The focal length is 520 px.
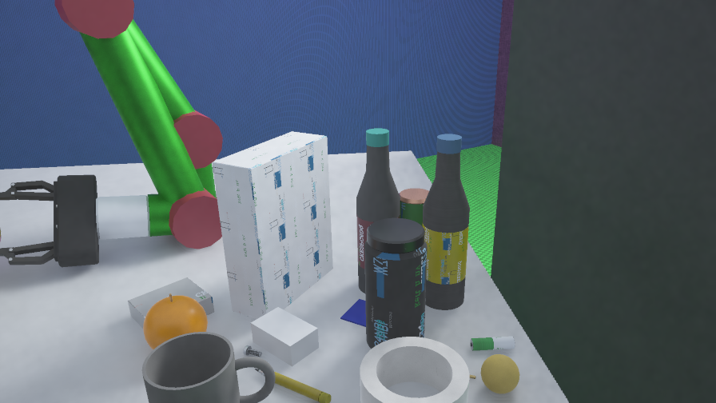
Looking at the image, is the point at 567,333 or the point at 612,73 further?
the point at 567,333

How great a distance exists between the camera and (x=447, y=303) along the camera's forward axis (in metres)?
0.690

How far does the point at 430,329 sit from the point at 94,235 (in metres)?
0.534

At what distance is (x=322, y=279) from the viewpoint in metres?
0.775

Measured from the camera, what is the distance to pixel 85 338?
654 mm

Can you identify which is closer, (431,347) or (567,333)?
(431,347)

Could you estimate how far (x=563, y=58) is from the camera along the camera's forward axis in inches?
40.80

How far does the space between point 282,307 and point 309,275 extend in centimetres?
6.8

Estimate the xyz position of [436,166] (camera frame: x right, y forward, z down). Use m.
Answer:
(0.098, 0.645, -0.043)

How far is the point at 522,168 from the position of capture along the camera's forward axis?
4.200 ft

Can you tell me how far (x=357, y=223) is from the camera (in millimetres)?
710

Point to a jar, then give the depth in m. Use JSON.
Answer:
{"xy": [395, 280], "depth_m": 0.559}

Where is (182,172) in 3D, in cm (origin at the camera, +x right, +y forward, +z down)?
(-28.7, 84.3, -4.8)

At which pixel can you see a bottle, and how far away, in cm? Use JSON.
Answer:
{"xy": [446, 229], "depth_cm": 64.9}

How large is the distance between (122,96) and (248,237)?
33.8 centimetres

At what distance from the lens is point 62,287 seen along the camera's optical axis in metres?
0.771

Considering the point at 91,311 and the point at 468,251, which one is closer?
the point at 91,311

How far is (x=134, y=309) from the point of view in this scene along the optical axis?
2.209 feet

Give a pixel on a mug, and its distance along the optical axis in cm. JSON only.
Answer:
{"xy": [198, 366], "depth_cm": 54.1}

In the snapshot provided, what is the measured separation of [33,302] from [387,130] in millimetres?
557

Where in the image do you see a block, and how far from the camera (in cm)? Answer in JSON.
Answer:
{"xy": [284, 336], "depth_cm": 60.3}
